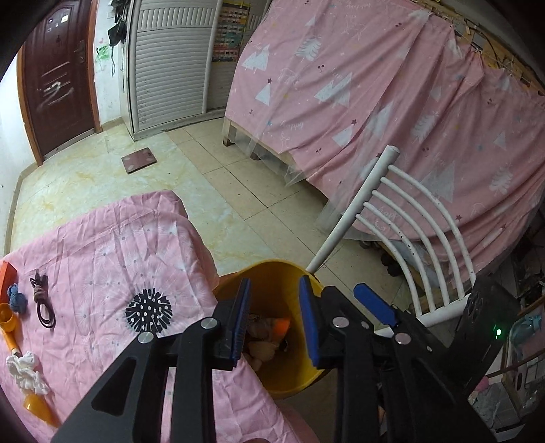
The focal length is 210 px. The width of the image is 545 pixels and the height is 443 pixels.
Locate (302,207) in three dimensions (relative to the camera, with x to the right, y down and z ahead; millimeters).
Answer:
(201, -173, 1435)

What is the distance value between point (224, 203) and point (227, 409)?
1238mm

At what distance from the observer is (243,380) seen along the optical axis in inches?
6.27

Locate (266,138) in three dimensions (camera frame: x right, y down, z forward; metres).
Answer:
(-0.047, -0.632, 1.306)

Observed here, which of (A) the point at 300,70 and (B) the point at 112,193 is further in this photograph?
(B) the point at 112,193

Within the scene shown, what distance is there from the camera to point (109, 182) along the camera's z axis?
1168mm

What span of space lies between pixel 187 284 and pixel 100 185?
5.143 ft

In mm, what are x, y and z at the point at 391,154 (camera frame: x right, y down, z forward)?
(238, -156, 354)

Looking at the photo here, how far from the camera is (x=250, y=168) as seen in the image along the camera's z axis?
1.554 m

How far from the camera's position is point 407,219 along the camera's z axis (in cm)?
36.8

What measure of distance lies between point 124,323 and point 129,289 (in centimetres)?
3.8

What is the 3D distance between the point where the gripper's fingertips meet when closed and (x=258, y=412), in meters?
0.134

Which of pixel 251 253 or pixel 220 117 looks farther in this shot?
pixel 220 117

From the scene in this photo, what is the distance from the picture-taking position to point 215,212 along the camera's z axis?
4.067 ft

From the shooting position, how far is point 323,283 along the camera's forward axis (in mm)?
1132

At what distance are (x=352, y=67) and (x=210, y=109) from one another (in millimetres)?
1614

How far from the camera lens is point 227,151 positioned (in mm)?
1632

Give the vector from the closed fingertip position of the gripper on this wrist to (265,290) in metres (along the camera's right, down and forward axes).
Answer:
(-0.018, 0.089, 0.303)

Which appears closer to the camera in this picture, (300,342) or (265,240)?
(300,342)

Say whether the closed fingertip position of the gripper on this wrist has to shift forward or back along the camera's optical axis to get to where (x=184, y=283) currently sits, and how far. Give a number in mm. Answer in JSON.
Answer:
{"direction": "forward", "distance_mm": 70}

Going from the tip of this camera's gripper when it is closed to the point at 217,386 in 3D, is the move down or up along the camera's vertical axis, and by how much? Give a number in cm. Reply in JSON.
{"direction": "down", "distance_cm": 10.6}

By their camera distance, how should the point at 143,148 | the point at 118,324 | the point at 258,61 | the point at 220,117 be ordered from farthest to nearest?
the point at 220,117 > the point at 143,148 > the point at 258,61 > the point at 118,324

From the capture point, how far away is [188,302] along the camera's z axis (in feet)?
0.623

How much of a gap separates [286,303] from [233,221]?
2.803 ft

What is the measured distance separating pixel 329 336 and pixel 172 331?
0.162 metres

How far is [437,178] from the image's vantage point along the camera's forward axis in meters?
0.809

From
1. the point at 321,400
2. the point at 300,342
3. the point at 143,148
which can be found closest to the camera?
the point at 300,342
